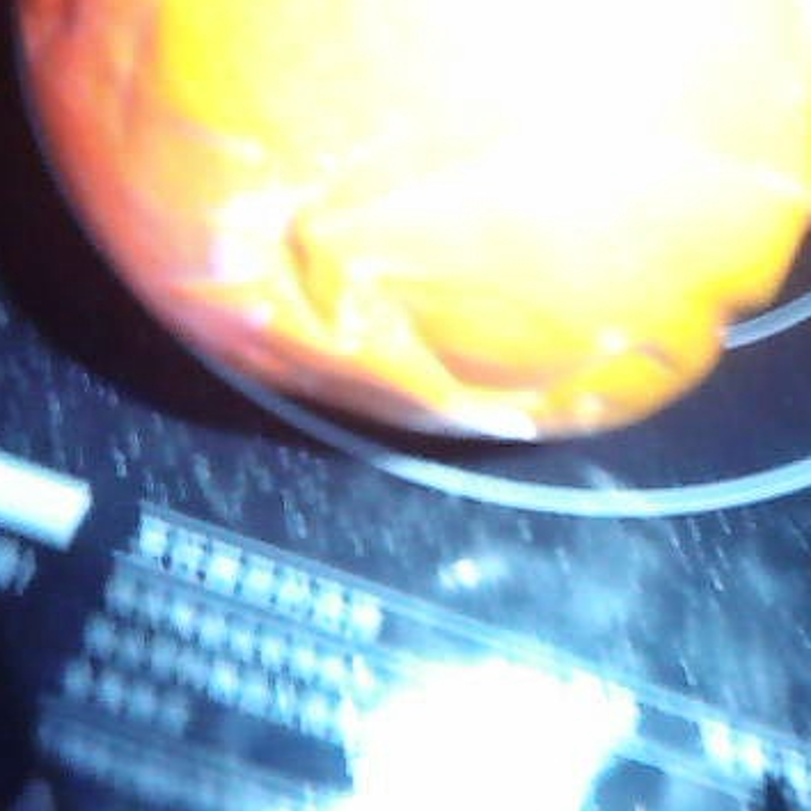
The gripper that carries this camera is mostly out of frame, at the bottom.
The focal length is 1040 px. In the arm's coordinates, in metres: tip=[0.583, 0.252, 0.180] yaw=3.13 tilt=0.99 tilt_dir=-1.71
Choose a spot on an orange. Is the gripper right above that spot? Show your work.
Orange: pixel (452, 99)
Where the gripper would land: (443, 797)
Gap right in the picture ≈ -0.008 m
Gap up in the picture ≈ 0.046 m
Picture right, in the arm's axes = (cos(yaw), sin(yaw)) = (cos(3.13), sin(3.13)) = (-1.000, 0.012)
Picture up, in the arm's axes = (-sin(yaw), cos(yaw)) = (-0.012, -1.000)
Move = gap right · picture right + gap up · picture up = -0.008 · (-1.000, 0.012) + 0.046 · (-0.012, -1.000) = (0.007, -0.046) m
New position = tip + move = (0.583, 0.252) + (0.007, -0.046) = (0.590, 0.206) m
Length of the move = √(0.007² + (-0.046)²) = 0.047 m
Lined up (within 0.02 m)? 0.047 ≥ 0.02, so no
